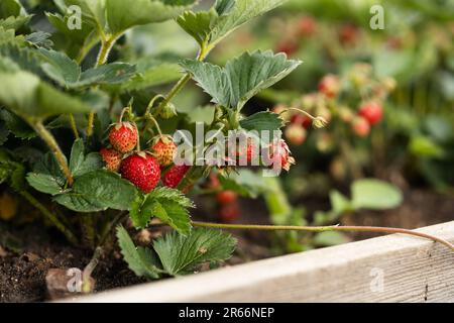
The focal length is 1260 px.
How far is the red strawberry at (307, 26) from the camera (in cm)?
130.0
